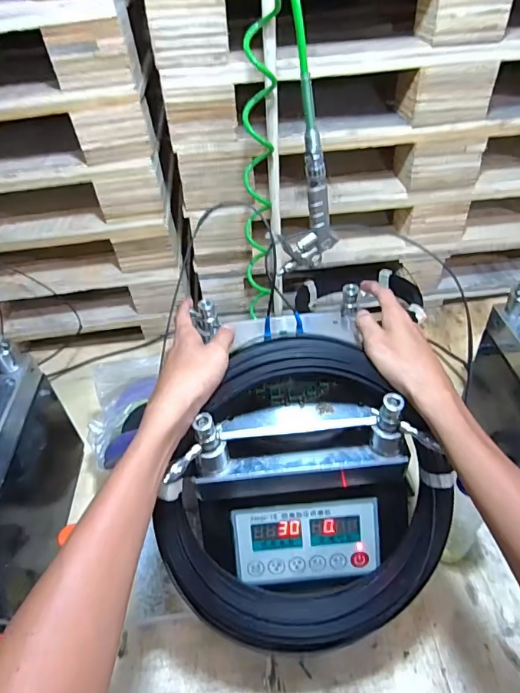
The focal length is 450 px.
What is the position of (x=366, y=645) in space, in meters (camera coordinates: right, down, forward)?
(0.126, 0.355, 0.533)

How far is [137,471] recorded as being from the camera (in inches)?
13.31

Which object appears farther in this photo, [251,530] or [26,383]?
[26,383]

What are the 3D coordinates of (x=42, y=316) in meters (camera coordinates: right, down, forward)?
(-0.533, -0.072, 1.099)

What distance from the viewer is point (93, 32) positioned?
27.34 inches

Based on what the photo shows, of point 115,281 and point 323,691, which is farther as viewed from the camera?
point 115,281

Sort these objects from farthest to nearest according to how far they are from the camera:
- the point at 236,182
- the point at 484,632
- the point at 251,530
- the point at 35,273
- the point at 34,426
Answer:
the point at 35,273 > the point at 236,182 > the point at 34,426 > the point at 484,632 > the point at 251,530

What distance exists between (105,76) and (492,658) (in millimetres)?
979

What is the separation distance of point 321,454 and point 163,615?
316 millimetres

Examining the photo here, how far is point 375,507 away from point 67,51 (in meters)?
0.80

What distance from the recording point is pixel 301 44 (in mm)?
459

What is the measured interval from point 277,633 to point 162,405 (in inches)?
10.20

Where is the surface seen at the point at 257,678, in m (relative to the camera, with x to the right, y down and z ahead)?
(-0.003, 0.379, 0.512)

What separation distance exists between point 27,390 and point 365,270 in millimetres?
768

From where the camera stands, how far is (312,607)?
0.45m

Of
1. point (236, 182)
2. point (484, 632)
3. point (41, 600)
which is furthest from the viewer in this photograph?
point (236, 182)

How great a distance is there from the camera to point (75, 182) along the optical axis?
850 mm

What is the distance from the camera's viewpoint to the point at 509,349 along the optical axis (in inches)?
22.70

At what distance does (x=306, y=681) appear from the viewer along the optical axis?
1.663ft

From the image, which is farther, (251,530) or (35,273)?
(35,273)

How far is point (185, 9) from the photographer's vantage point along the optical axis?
0.68m

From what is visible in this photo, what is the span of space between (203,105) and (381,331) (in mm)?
556

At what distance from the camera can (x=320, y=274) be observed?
1.06 metres
